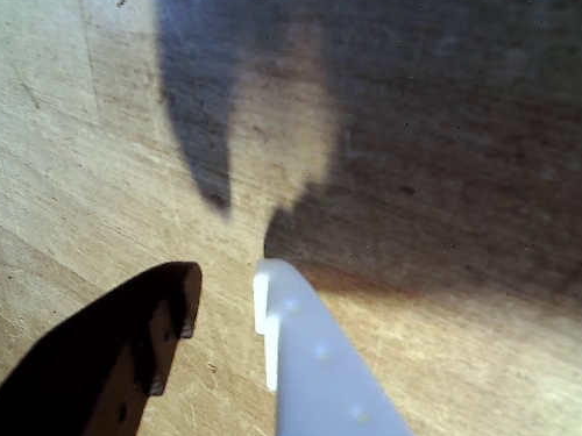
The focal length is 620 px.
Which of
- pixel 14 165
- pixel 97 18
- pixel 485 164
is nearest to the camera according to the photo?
pixel 485 164

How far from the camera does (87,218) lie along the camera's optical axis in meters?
0.162

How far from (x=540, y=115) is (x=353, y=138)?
29 mm

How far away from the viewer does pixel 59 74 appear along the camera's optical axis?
13.8 cm

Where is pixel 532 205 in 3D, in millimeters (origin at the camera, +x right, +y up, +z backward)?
(33, 2, -85)

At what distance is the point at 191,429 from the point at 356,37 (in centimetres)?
13.7

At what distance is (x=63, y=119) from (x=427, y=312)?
3.79 inches

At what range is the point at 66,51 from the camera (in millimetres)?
133

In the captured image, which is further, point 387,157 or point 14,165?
point 14,165

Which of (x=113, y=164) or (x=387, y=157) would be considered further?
(x=113, y=164)

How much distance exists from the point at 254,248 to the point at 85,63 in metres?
0.054

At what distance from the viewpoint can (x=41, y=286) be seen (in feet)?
0.671

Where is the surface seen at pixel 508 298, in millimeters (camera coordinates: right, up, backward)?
(33, -12, -95)

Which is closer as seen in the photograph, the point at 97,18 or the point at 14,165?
the point at 97,18

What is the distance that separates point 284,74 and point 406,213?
0.030 metres

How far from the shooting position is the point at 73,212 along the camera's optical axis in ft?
0.542

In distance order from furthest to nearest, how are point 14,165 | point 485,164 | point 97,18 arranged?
point 14,165 → point 97,18 → point 485,164

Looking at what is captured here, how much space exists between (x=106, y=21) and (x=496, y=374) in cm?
9.7

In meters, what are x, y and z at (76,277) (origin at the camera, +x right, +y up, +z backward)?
(-0.065, -0.018, -0.184)

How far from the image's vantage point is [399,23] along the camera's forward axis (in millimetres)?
84

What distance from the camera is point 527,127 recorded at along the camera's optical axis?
8.0 centimetres

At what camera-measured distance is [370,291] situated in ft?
0.366

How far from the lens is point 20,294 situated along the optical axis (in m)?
0.221
